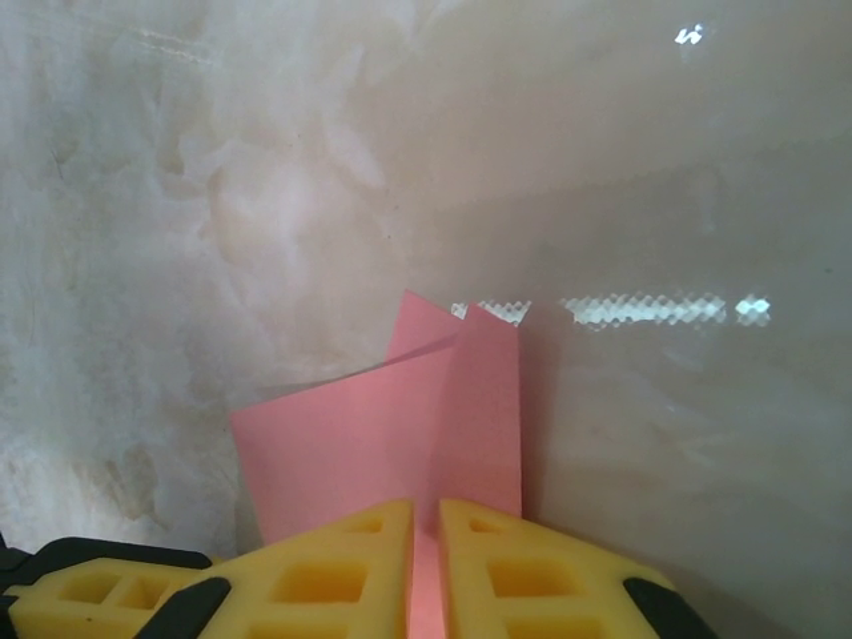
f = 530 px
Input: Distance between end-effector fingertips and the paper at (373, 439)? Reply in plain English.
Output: 19 mm away.
